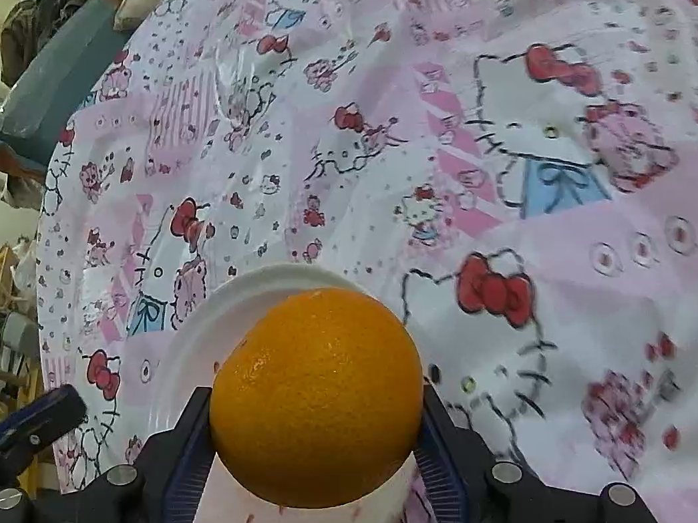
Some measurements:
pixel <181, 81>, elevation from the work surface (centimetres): 1.9
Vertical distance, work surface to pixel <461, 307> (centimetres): 0.0
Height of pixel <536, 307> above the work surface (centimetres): 0.0
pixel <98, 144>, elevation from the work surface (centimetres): 5.0
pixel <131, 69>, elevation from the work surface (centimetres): 6.4
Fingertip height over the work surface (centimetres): 7.8
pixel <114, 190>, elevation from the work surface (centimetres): 1.7
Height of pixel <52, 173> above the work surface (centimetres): 7.9
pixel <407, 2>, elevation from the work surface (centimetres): 1.6
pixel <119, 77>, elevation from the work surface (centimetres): 7.2
